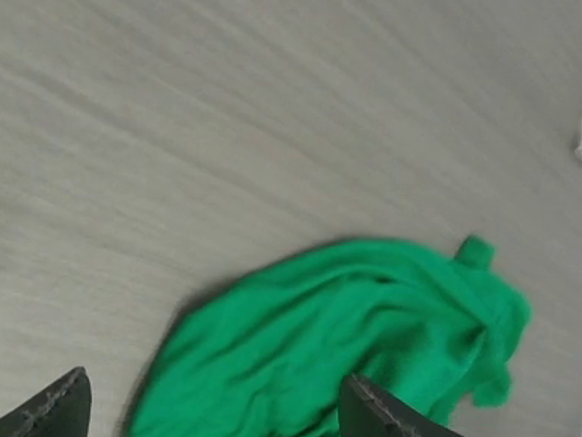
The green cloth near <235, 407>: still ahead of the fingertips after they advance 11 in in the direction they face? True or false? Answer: False.
